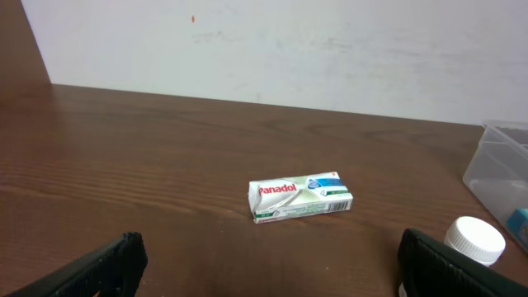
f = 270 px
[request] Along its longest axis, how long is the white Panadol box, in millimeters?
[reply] Approx. 125 mm.
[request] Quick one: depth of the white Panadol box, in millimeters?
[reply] Approx. 317 mm.
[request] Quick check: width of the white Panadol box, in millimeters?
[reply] Approx. 50 mm.
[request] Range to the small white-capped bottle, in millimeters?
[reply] Approx. 173 mm.
